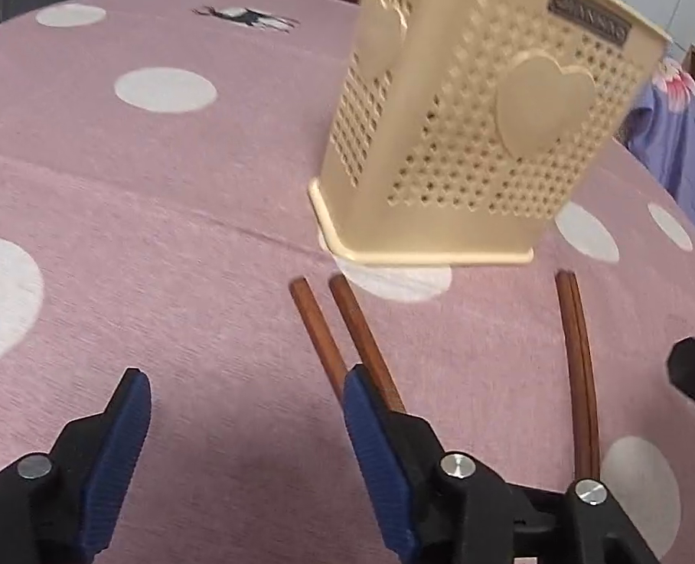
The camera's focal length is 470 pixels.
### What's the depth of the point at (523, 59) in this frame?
15.4 cm.

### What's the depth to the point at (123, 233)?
18.8 cm.

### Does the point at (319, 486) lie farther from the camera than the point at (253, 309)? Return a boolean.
False

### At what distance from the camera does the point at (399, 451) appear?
8.8 cm.

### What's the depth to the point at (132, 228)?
19.2 cm.

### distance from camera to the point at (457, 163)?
19.2 cm.

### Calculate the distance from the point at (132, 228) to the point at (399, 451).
15.9 cm.

